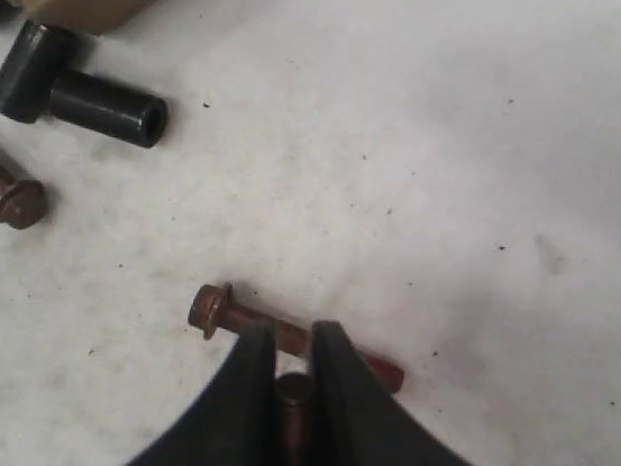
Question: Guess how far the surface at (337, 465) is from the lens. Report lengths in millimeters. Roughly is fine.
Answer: 77

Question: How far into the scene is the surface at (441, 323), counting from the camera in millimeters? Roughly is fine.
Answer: 186

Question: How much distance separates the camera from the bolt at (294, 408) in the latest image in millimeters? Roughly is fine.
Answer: 92

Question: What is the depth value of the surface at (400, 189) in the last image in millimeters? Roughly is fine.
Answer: 181

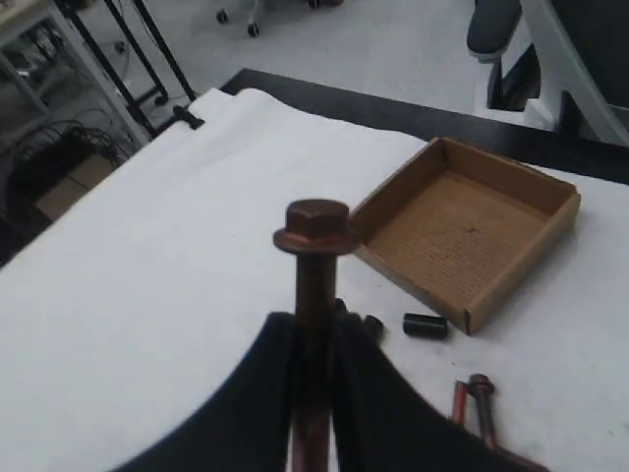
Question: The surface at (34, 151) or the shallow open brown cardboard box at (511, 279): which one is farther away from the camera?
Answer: surface at (34, 151)

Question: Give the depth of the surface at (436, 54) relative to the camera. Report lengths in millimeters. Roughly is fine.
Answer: 2028

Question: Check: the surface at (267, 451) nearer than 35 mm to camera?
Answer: No.

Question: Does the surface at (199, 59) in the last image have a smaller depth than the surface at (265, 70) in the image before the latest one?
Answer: No.

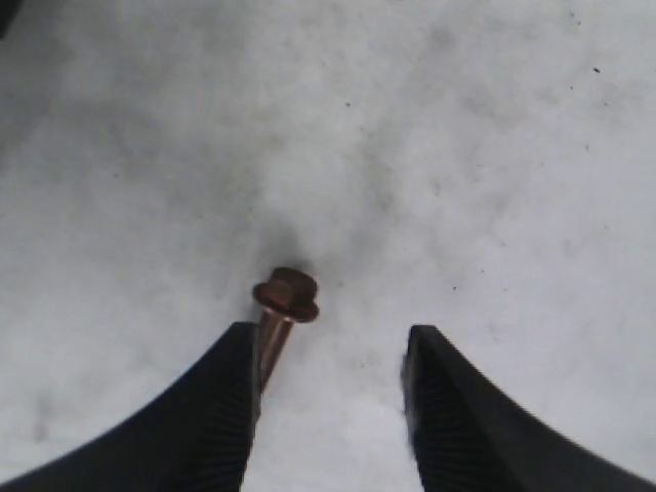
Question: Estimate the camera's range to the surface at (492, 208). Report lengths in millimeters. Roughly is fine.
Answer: 162

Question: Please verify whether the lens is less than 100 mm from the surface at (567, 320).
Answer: No.

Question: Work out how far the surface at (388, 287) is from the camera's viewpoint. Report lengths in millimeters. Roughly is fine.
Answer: 161

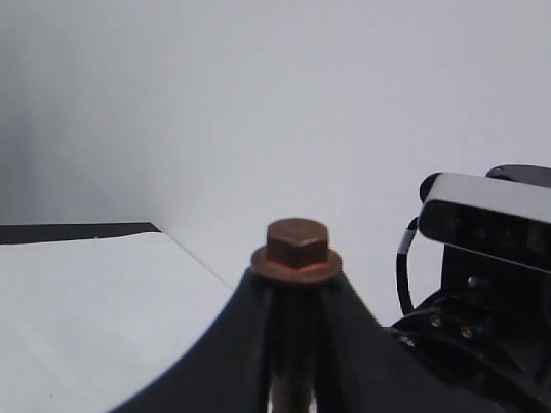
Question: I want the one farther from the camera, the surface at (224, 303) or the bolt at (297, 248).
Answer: surface at (224, 303)

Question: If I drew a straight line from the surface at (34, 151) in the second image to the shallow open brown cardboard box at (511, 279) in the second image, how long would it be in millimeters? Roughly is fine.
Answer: 2202

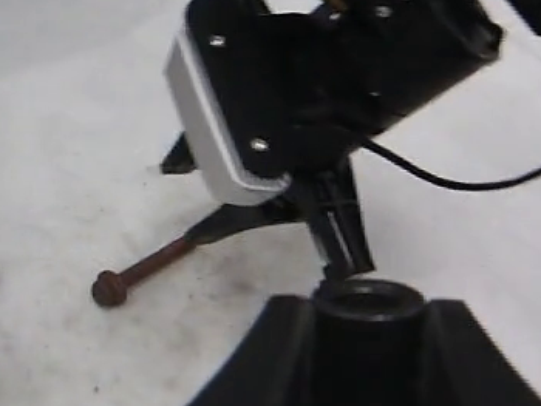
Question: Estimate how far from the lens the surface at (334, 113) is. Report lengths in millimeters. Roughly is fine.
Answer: 292

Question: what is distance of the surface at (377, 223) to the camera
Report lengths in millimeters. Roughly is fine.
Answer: 498

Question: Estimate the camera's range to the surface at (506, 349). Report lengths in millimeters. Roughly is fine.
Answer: 459

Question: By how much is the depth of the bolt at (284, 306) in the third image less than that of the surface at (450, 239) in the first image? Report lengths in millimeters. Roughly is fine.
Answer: 41

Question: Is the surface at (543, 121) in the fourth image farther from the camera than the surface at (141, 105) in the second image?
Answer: No.

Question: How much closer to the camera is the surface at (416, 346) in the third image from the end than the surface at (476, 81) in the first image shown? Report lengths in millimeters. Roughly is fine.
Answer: 66

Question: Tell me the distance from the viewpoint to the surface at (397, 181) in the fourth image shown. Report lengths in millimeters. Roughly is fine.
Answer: 666

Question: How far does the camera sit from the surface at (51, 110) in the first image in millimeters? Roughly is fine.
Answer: 180

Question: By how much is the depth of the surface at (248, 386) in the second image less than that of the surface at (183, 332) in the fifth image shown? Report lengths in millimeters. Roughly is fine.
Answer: 322

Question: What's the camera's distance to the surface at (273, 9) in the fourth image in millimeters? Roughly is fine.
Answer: 712

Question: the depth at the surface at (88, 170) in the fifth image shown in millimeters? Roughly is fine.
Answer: 455

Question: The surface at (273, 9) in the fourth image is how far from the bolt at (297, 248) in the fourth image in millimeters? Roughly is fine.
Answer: 673

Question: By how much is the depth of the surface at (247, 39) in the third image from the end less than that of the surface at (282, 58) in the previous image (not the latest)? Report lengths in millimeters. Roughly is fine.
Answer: 586

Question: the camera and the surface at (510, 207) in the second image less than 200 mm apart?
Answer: No.

